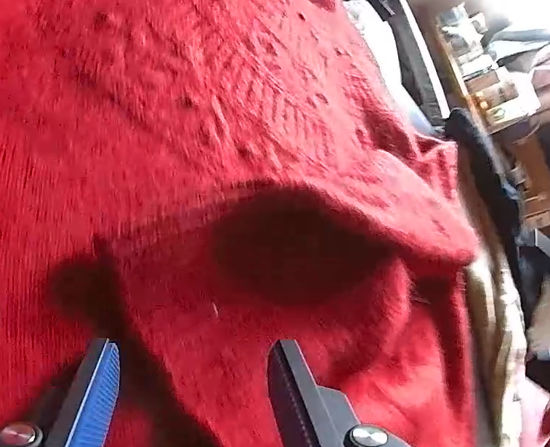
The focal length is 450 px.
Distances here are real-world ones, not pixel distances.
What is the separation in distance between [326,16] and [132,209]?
0.294 m

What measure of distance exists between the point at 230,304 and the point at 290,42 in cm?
18.1

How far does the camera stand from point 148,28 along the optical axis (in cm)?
16.7

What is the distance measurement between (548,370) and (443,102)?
85.8 centimetres

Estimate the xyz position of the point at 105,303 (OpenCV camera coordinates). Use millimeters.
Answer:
(-51, 25, 128)

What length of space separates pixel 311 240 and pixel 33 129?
0.120 m

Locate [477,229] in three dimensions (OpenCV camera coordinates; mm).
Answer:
(300, 8, 612)

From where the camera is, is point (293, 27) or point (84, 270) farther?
point (293, 27)

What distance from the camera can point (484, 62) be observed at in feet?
4.358

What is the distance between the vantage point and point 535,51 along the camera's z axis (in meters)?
1.486

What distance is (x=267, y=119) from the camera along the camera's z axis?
0.699 feet

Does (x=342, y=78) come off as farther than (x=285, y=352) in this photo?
Yes

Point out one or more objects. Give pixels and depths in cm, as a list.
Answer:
- beige garment [493,326]: 56.2 cm
- cluttered desk [493,72]: 132.4 cm
- red knit sweater [130,130]: 14.9 cm

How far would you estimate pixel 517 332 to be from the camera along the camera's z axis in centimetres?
57.4

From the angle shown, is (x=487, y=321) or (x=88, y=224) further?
(x=487, y=321)

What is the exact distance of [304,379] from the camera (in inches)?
3.95

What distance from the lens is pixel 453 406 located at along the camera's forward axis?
36.1cm

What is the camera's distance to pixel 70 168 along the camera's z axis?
12.8 cm
